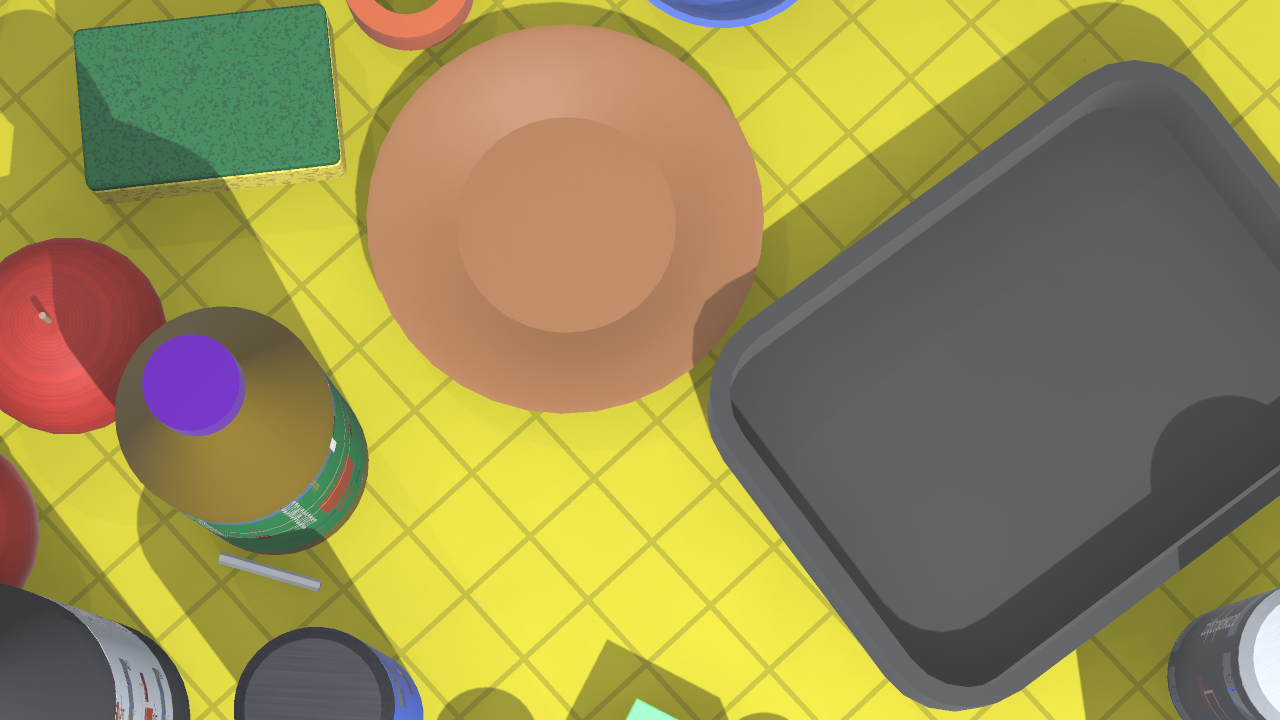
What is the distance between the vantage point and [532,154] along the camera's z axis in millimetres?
1075

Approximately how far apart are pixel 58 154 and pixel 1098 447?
415mm

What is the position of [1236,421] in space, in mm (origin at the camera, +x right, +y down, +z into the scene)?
(227, 23, 1060)

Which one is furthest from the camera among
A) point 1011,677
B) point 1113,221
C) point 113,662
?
point 1113,221

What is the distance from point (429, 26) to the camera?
1.067 metres

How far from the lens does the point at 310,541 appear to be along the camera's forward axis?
40.85 inches

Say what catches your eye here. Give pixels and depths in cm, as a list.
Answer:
- sponge (209,104): 105.1 cm
- plate (565,219): 107.1 cm

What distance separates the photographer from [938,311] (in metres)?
1.066

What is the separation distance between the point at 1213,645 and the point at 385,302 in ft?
1.104

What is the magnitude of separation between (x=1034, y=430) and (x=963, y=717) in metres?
0.112

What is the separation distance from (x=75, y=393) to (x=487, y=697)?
0.624ft

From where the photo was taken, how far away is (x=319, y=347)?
3.500 ft

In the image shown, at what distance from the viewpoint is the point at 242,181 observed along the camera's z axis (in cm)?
106.2

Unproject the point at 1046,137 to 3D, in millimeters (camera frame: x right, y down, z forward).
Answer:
(155, -85, 1063)

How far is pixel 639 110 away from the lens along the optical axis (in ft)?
3.517

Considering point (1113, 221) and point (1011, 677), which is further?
point (1113, 221)

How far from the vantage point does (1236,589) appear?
1053 mm
